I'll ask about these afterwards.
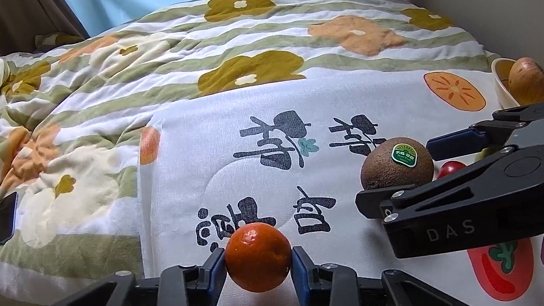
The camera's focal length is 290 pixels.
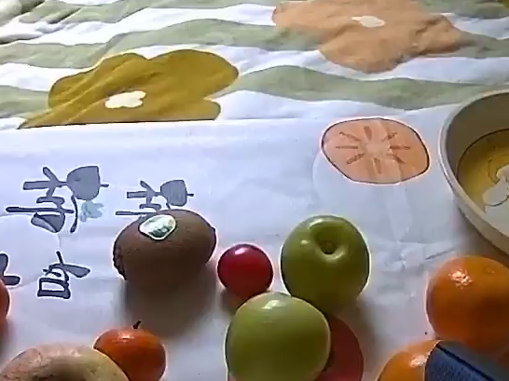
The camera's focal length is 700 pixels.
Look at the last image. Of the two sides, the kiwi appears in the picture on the left.
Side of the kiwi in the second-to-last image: right.
